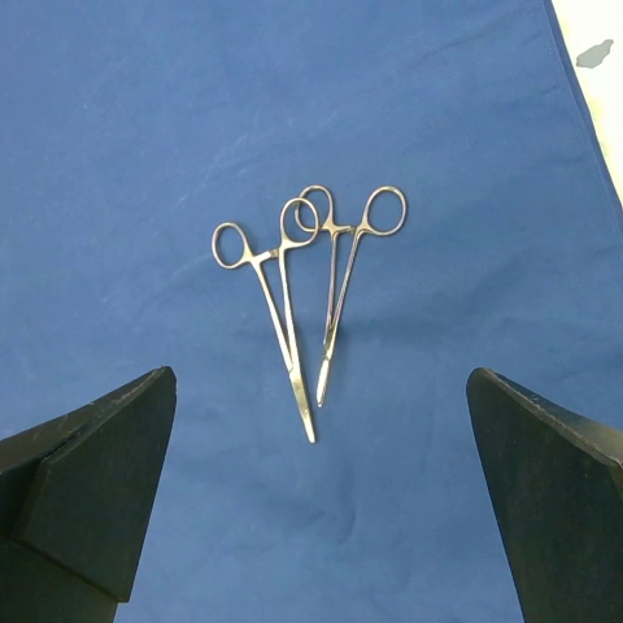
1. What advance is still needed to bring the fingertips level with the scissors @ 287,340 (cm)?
9.9 centimetres.
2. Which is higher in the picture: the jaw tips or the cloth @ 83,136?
The cloth @ 83,136.
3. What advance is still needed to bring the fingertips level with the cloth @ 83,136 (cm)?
23.8 centimetres.
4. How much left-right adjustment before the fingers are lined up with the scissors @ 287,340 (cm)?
Left by 2.1 centimetres.
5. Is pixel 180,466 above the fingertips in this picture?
No.
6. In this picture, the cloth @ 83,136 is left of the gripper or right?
Left.
